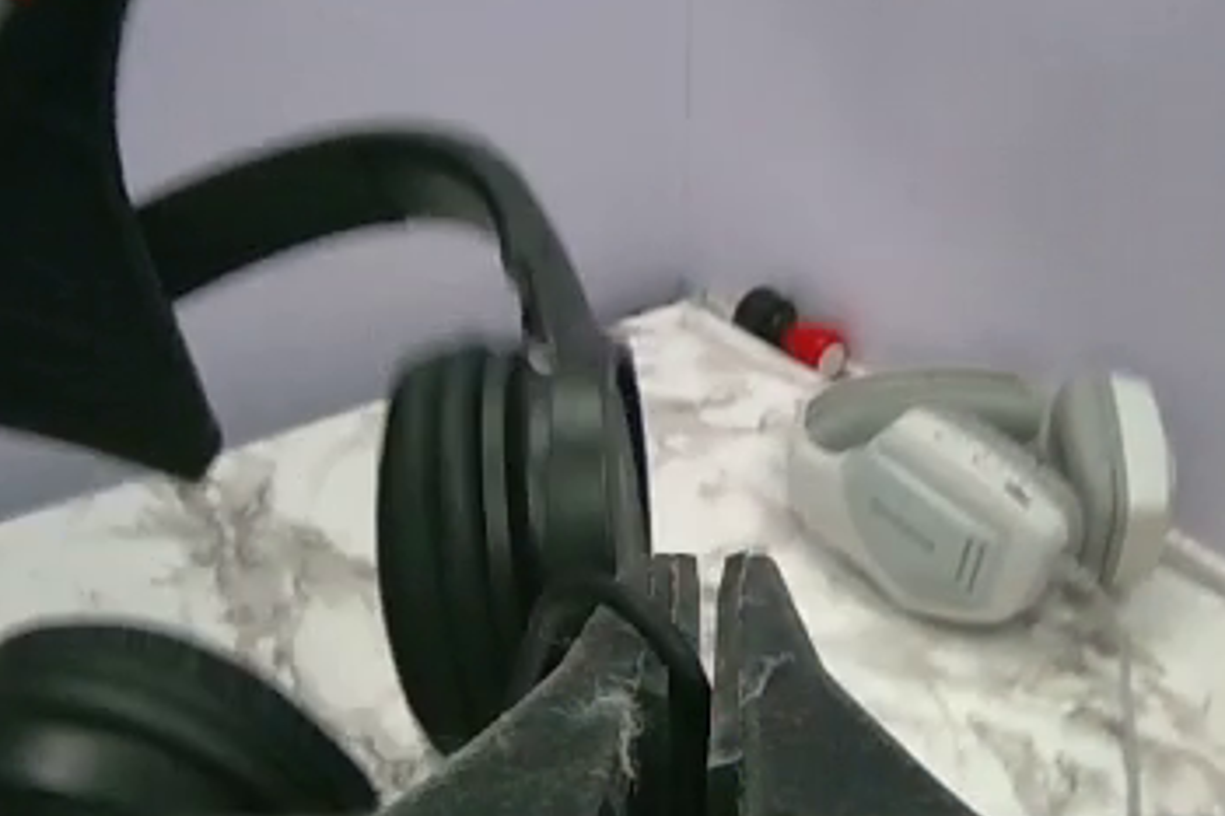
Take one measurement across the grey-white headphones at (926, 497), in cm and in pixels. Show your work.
Physical size ~ 18.3 cm
Edge pixels: (792, 497), (1170, 497)
Size in the image = 1170 - 792 = 378 px
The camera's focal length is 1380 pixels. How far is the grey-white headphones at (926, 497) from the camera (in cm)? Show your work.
Distance = focal length * physical size / size in the image = 1380 * 18.3 / 378 = 66.8 cm
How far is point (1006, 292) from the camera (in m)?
0.781
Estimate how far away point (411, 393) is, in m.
0.197
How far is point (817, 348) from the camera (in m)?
0.878
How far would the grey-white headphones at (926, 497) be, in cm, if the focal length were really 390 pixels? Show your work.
Distance = focal length * physical size / size in the image = 390 * 18.3 / 378 = 18.9 cm
